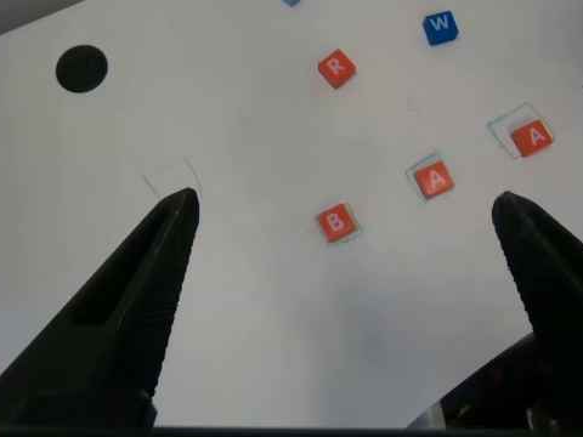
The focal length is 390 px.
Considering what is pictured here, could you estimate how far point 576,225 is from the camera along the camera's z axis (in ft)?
1.30

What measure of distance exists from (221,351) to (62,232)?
20.9cm

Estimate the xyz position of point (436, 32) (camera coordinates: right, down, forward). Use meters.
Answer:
(0.162, -0.207, 0.425)

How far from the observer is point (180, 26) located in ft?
1.49

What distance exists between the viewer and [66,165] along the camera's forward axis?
1.425 ft

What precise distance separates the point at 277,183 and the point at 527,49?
326 mm

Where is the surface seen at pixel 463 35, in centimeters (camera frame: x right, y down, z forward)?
(19.8, -21.0, 43.8)

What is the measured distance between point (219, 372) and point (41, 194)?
26.6cm

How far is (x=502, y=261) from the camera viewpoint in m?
0.39

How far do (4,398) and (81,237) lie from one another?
1.303 feet

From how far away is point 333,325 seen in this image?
0.39 metres

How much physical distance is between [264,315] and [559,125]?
0.38 metres

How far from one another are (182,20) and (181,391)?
0.41 metres

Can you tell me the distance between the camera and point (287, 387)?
1.257 feet

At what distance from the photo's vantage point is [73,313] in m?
0.08

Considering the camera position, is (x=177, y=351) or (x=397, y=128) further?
(x=397, y=128)

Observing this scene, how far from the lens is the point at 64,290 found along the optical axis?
0.41 meters

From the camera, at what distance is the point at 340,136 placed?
42.4 cm

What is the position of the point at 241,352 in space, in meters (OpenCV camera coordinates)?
(-0.049, 0.133, 0.391)

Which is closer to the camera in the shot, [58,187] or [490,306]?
[490,306]
